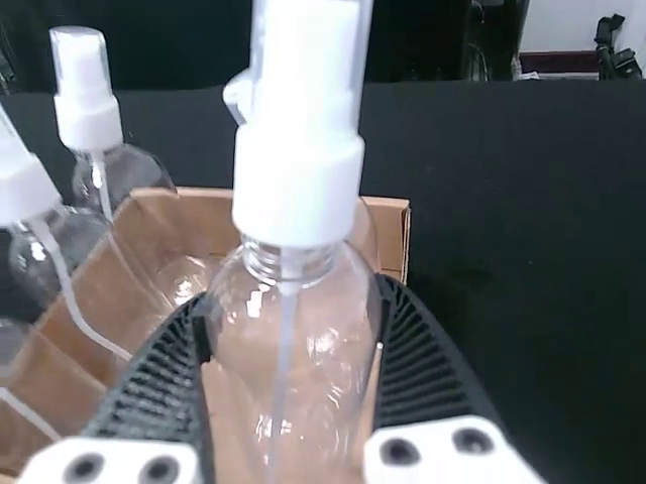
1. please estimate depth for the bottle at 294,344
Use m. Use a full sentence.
The camera sees the bottle at 294,344 at a depth of 0.111m.
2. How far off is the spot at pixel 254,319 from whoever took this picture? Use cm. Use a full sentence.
From the lens, the spot at pixel 254,319 is about 11.1cm away.
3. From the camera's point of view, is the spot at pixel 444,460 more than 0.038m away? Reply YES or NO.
YES
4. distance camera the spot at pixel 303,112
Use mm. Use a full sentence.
The spot at pixel 303,112 appears at a camera distance of 85mm.
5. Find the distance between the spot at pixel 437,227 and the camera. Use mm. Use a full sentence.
Seen from the camera, the spot at pixel 437,227 lies at a depth of 282mm.
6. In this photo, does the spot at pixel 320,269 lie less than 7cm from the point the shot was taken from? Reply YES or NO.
NO
